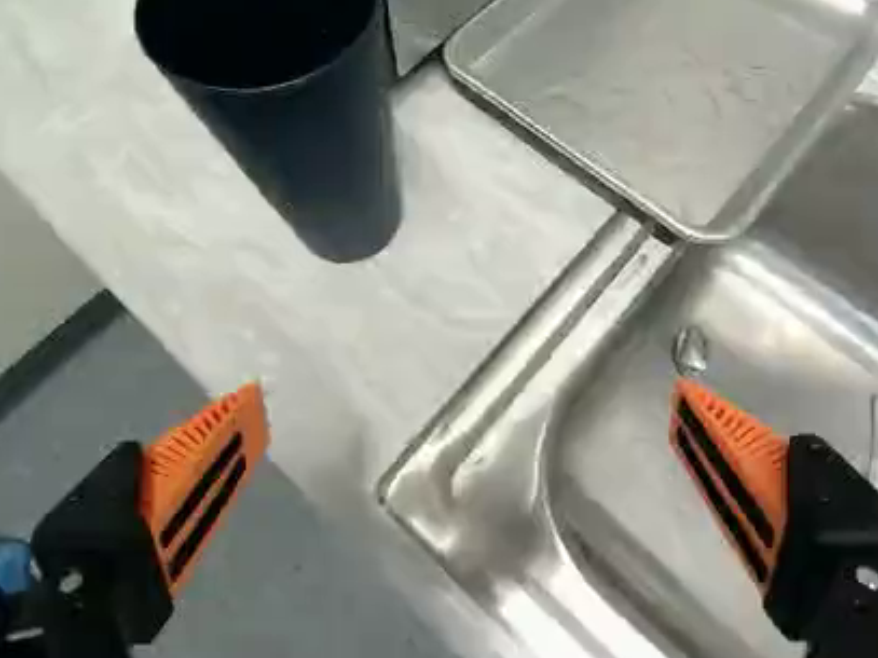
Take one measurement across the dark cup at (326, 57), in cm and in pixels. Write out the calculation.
Actual size ≈ 7.8 cm
Endpoints: (224, 143), (383, 11)
Size in pixels = √((383 − 224)² + (143 − 11)²) = 207 px
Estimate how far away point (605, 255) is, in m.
0.324
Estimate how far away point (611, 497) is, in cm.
46.3
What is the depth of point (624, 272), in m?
0.320
